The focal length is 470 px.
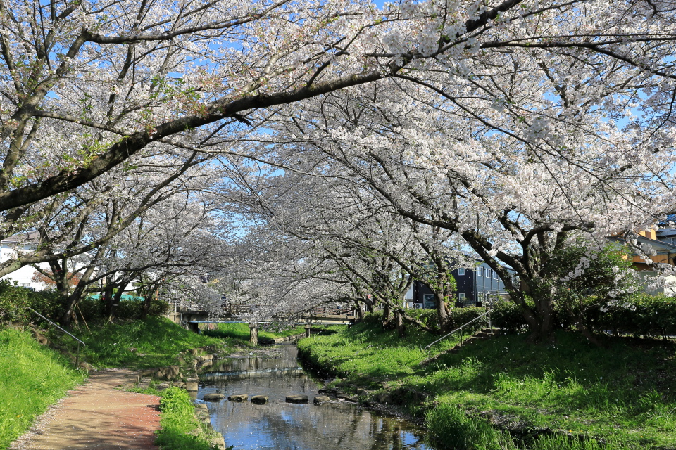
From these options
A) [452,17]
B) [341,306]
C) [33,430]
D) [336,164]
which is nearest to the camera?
[452,17]

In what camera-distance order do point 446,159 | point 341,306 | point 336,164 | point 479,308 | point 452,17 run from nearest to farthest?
point 452,17 < point 446,159 < point 336,164 < point 479,308 < point 341,306

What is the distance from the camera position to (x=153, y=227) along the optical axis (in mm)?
17495

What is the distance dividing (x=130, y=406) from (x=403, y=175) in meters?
7.25

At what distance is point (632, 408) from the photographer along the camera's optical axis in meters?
7.89

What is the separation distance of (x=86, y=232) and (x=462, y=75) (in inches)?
571

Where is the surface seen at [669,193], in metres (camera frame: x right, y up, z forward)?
(5.96, 0.58, 8.37)

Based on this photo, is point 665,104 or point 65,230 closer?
point 665,104

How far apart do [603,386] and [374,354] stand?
34.4 feet

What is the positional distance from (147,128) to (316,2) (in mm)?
3863

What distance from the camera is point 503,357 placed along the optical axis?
12418 mm

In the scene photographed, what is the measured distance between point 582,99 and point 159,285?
19891mm

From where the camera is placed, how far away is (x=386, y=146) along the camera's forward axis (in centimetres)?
844

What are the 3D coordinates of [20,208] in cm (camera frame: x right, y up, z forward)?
(-575, 30, 873)

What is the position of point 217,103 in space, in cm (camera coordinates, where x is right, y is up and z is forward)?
(-118, 120, 466)

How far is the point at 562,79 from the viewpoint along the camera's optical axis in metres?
7.32

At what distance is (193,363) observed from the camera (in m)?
20.7

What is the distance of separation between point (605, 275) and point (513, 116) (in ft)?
26.5

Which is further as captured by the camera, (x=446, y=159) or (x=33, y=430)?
(x=446, y=159)

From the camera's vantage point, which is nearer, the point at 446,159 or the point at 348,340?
the point at 446,159

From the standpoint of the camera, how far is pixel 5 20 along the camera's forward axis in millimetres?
6893

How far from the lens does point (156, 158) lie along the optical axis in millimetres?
13313

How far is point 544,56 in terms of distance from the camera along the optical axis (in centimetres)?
630
